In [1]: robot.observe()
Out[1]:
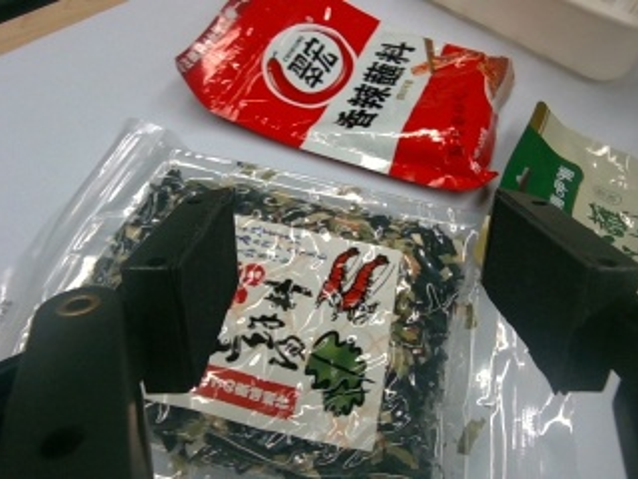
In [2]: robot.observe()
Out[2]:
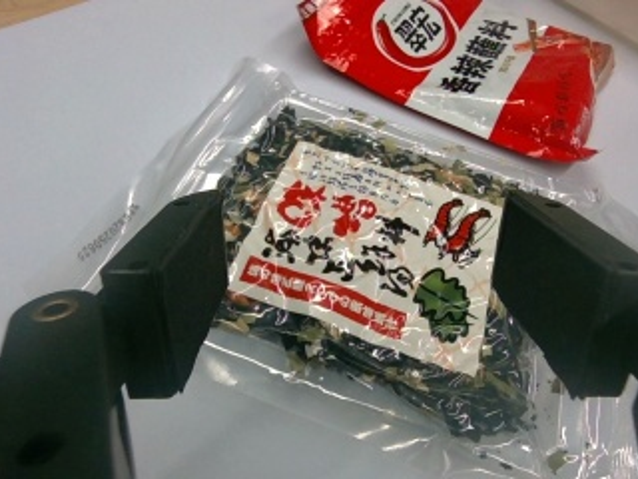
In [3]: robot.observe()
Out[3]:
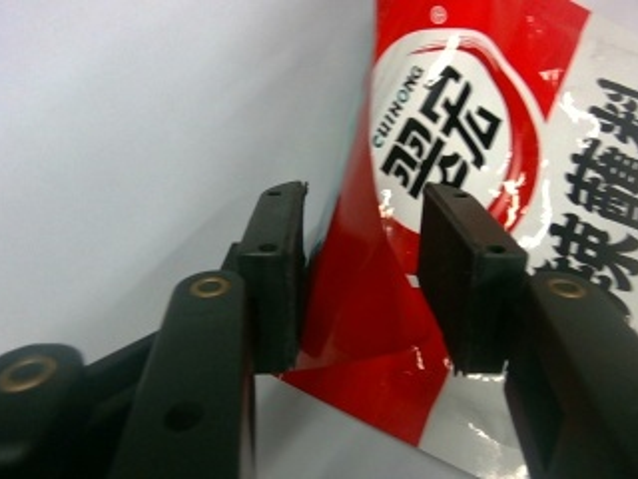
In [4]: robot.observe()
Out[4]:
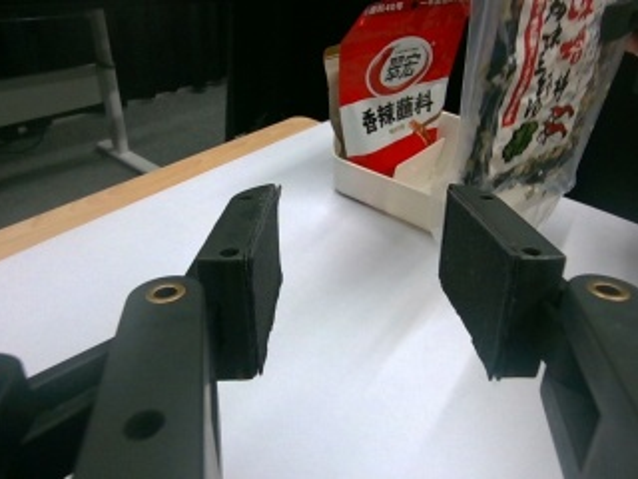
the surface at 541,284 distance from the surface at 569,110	28.4cm
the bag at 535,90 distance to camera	26.7cm
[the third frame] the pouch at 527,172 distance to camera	12.6cm
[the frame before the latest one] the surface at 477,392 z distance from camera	10.7cm
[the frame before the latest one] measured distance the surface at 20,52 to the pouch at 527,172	14.9cm
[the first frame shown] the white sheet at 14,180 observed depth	25.9cm
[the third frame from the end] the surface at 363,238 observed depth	21.3cm
